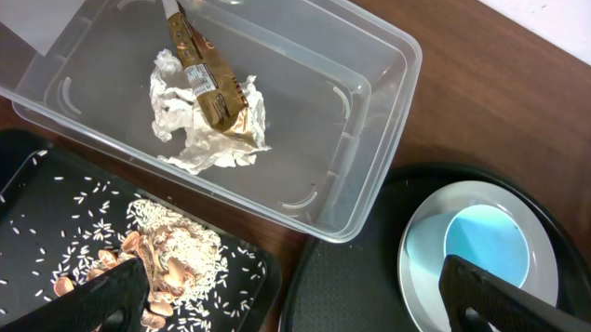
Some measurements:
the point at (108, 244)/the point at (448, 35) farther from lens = the point at (448, 35)
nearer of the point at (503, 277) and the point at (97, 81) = the point at (503, 277)
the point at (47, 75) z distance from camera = 29.2 centimetres
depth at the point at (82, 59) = 30.5 centimetres
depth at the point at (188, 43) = 28.1 centimetres
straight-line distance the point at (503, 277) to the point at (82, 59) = 45.1 centimetres
